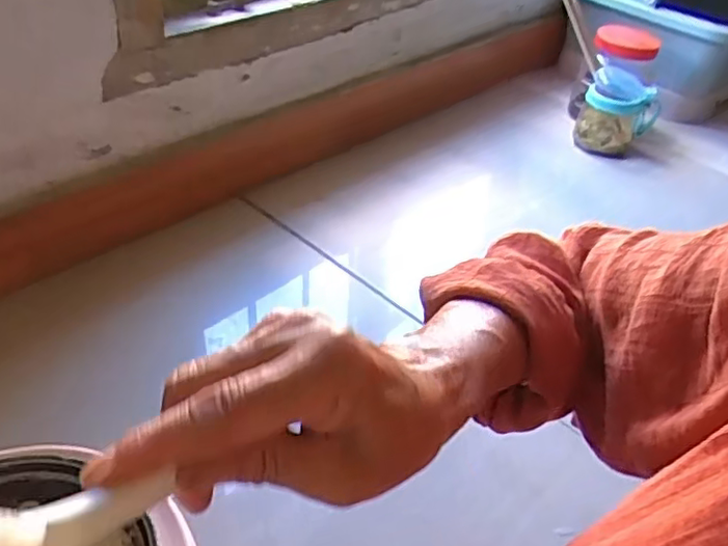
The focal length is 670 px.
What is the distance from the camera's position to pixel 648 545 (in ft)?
0.767

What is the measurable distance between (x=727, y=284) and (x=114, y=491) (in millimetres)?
239

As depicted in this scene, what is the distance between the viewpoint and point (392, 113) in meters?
1.023

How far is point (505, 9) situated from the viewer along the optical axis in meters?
1.141

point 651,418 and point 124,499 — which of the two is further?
point 651,418

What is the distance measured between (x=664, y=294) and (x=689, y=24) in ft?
3.313

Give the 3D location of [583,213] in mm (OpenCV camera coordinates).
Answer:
(346, -94, 1055)

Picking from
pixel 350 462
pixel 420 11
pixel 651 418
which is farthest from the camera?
pixel 420 11

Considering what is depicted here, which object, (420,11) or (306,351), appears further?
(420,11)

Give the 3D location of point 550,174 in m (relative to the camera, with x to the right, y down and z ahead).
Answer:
(0.293, -0.154, 1.049)

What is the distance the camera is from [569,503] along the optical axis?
1.783 ft

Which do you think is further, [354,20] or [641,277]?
[354,20]

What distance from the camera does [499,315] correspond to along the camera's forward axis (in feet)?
1.101

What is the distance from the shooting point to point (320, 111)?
0.924 metres

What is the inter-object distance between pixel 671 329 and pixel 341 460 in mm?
172

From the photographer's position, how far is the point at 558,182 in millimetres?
1038

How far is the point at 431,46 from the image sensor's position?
1036 millimetres

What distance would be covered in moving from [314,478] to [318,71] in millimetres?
734

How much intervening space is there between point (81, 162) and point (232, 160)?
0.666 feet

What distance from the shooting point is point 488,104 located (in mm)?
1133

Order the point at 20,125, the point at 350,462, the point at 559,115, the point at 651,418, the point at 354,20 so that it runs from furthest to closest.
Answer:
1. the point at 559,115
2. the point at 354,20
3. the point at 20,125
4. the point at 651,418
5. the point at 350,462

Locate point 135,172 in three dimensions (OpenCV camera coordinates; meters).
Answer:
(-0.251, -0.110, 0.735)

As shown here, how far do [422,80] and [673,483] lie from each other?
86.5 cm
